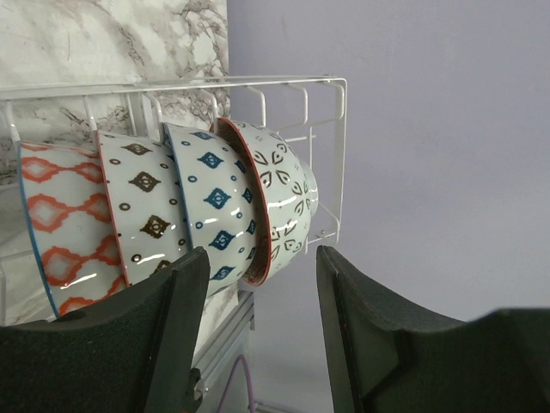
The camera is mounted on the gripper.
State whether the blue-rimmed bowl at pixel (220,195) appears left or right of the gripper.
left

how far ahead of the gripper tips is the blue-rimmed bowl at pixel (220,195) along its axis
4cm

